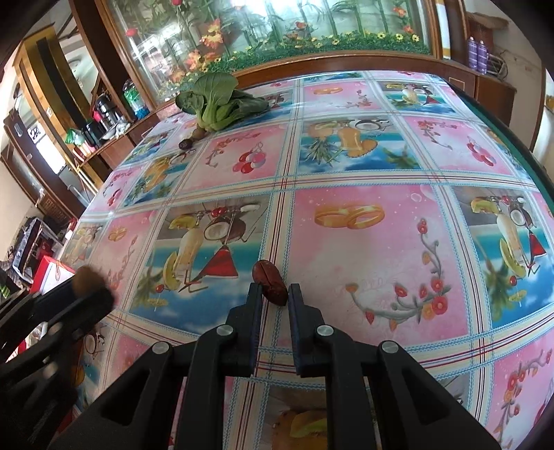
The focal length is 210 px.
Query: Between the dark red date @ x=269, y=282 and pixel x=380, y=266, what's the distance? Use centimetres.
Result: I'd say 6.9 cm.
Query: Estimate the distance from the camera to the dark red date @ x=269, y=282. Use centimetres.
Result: Estimated at 11.9 cm.
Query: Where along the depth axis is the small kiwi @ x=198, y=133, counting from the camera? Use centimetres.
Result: 31.0 cm, roughly.
